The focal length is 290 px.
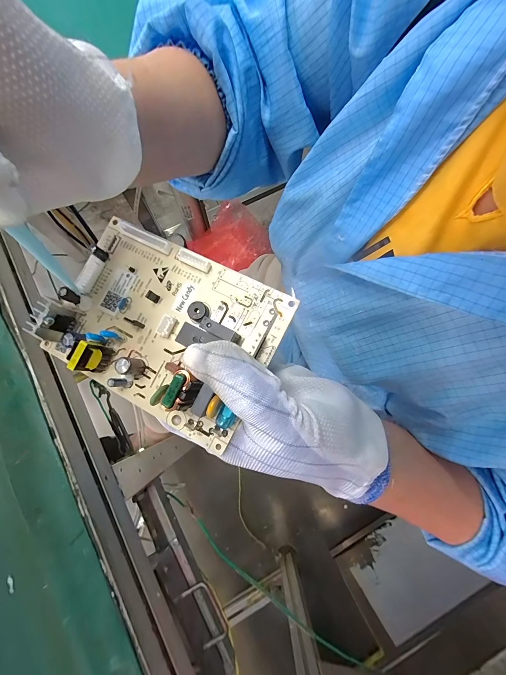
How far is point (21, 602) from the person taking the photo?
0.754 feet

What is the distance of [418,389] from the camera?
195 mm

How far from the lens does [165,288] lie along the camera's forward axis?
181 millimetres

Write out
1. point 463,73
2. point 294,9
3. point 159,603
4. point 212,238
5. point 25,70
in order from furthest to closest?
1. point 212,238
2. point 159,603
3. point 294,9
4. point 463,73
5. point 25,70

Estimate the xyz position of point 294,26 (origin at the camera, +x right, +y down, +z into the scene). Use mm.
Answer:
(29, -215, 197)

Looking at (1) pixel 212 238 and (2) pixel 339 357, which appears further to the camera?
(1) pixel 212 238

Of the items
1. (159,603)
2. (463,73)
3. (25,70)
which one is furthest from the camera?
(159,603)

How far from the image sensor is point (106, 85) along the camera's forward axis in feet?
0.38

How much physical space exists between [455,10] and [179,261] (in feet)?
0.60

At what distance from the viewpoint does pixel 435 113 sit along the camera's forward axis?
144 mm

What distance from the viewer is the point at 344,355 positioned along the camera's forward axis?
228mm

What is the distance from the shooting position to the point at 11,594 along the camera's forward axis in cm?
23.1

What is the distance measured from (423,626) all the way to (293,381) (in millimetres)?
682

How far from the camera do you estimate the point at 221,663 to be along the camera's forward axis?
33.8 centimetres

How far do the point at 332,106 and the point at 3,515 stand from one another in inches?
16.90

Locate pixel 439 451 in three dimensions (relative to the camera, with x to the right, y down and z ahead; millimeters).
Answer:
(135, 83, 207)

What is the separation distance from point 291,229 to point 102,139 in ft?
0.53

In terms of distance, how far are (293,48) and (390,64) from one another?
0.09 meters

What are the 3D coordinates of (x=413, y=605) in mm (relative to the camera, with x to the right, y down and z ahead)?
(330, 551, 588)

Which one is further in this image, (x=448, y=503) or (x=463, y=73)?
(x=448, y=503)

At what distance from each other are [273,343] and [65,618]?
0.894 ft

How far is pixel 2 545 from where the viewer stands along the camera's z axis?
23.6 centimetres

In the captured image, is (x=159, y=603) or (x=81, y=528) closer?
(x=81, y=528)
